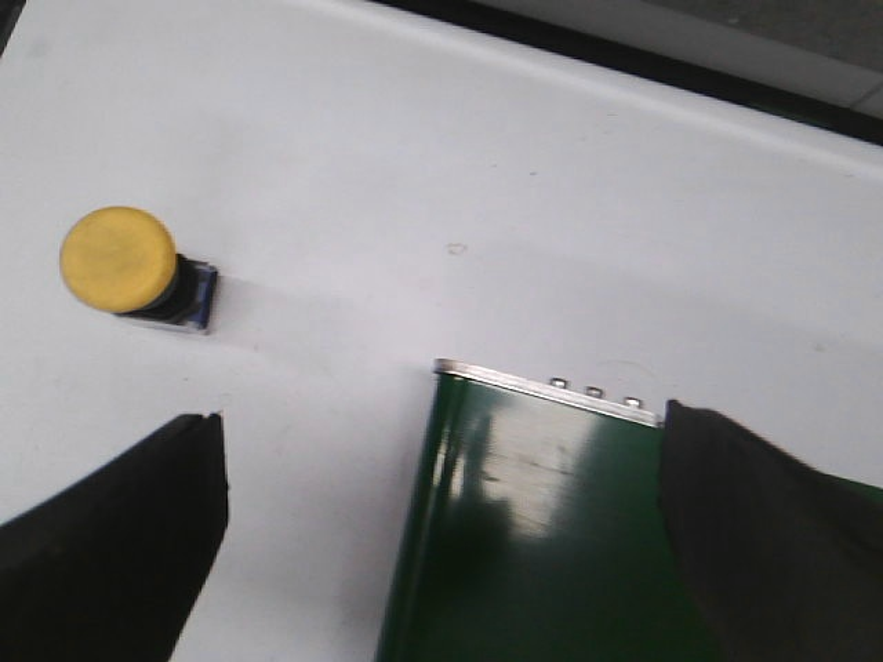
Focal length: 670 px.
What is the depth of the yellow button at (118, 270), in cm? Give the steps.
Physical size ≈ 3.7 cm
Edge pixels: (118, 207), (118, 312)
Apparent size = 312 - 207 = 105 px
Depth = focal length × physical size / apparent size = 670 × 3.7 / 105 = 23.6 cm
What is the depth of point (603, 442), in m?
0.242
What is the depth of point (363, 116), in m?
0.336
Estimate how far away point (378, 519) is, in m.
0.292
